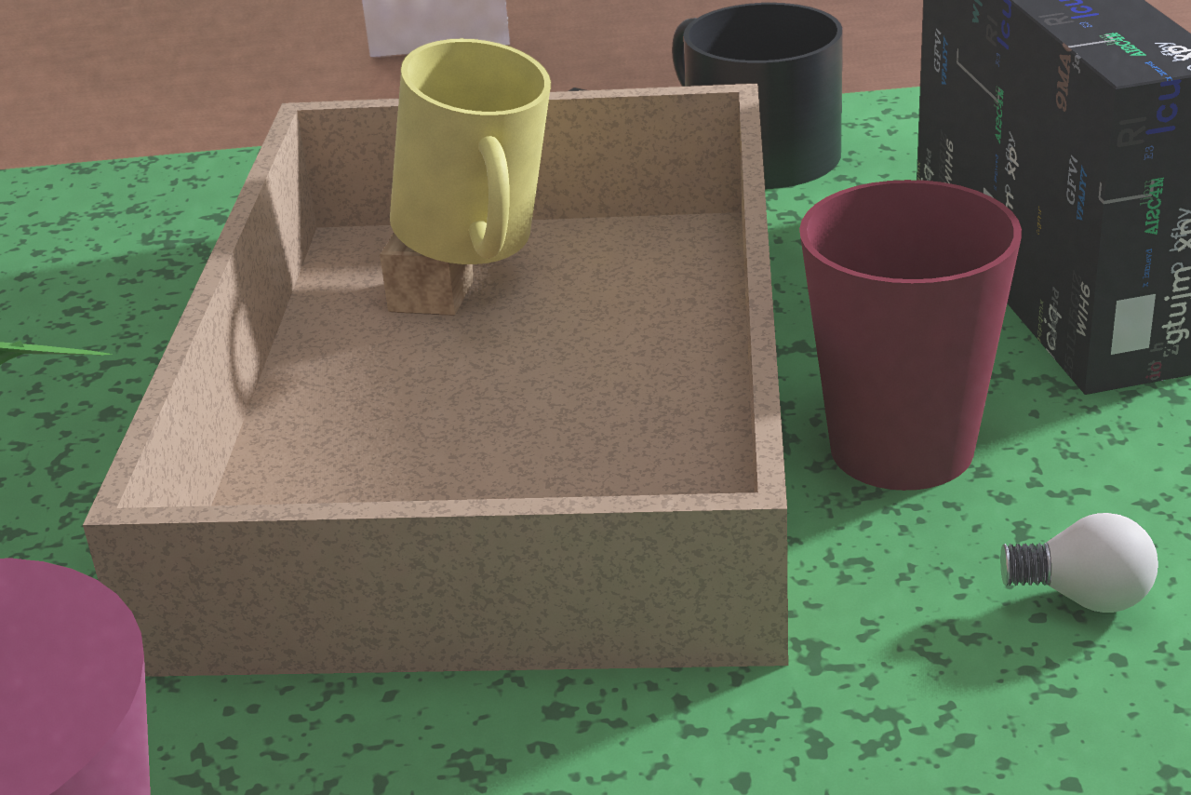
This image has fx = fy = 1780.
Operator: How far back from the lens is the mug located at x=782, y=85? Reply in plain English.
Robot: I'd estimate 98.3 cm.
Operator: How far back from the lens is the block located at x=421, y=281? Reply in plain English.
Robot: I'd estimate 90.6 cm.
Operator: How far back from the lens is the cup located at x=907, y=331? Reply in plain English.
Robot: I'd estimate 71.4 cm.
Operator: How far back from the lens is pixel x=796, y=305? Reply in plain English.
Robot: I'd estimate 90.6 cm.
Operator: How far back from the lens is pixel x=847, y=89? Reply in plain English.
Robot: I'd estimate 279.9 cm.
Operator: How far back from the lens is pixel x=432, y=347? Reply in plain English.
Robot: I'd estimate 88.9 cm.
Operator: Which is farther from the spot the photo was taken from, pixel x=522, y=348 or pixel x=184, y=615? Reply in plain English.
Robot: Pixel x=522, y=348 is deeper.
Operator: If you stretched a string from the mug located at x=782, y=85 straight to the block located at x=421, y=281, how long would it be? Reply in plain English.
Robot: Close to 23.5 cm.
